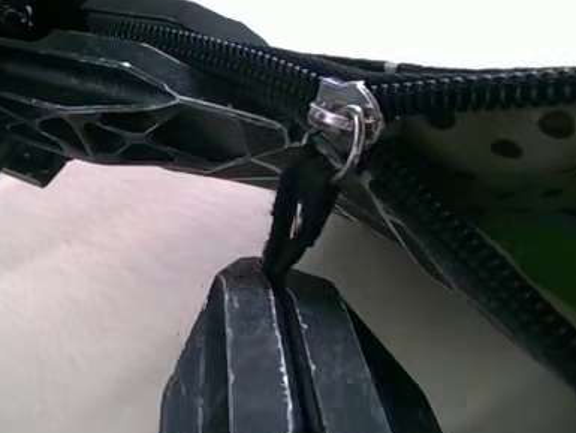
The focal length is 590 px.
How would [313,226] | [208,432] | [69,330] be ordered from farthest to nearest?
[69,330]
[313,226]
[208,432]

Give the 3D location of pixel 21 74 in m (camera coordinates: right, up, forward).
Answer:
(-0.050, 0.027, 0.106)

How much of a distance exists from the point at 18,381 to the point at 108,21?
109 mm

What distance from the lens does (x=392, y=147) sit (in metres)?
0.073

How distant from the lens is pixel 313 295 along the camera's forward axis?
7.9 cm

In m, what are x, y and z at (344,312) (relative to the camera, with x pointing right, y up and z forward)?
(0.007, -0.012, 0.077)

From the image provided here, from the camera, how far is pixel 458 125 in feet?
0.226

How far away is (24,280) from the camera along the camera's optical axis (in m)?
0.195

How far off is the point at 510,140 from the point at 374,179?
15 millimetres

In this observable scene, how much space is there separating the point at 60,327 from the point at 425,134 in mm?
143

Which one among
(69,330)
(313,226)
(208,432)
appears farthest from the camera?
(69,330)

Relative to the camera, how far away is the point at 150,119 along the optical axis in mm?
97

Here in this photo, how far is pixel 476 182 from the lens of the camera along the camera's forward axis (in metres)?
0.076

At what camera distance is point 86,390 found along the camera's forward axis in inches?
6.19

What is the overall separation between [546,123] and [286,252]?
0.036 m

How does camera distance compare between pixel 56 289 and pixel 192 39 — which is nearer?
pixel 192 39

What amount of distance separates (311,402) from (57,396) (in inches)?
4.76

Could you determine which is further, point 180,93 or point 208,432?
point 180,93

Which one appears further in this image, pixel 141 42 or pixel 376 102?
pixel 141 42

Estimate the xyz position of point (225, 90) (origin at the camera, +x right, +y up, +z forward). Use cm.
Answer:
(-1.0, 1.9, 9.1)

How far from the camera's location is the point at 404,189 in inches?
2.80

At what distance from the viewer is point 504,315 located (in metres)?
0.070

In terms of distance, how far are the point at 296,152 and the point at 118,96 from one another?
36mm
